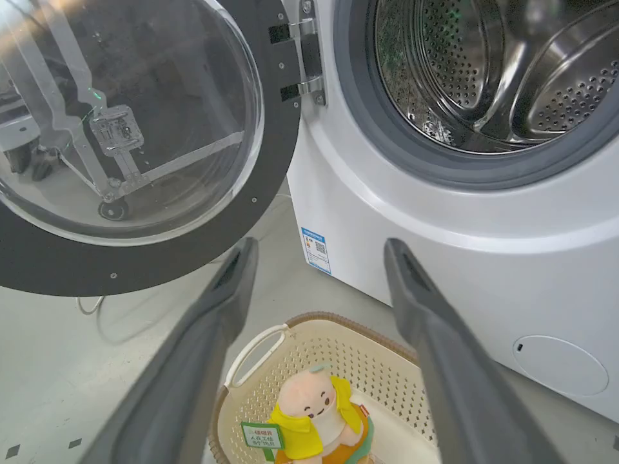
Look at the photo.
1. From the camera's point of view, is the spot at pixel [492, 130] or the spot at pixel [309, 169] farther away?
the spot at pixel [492, 130]
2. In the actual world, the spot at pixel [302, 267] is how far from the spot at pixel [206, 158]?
43.7 centimeters
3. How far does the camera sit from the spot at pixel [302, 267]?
79.7 centimeters
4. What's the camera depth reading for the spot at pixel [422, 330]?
7.8 centimeters
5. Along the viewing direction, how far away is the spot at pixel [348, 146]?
49.7 centimeters
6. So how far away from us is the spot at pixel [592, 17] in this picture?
47.9 centimeters
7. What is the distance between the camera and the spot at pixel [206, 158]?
42.0 centimeters
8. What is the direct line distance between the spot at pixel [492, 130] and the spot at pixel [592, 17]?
24.5 centimeters
